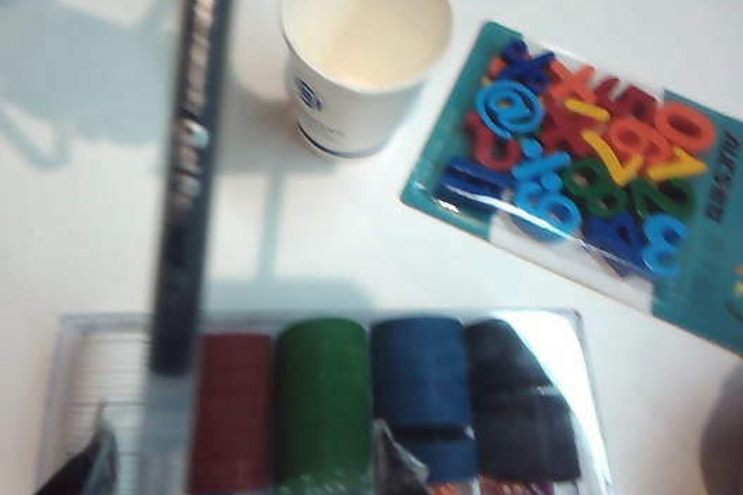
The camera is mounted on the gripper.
The straight-line distance between the gripper tips and the white printed paper cup at x=366, y=16 is 24 cm.
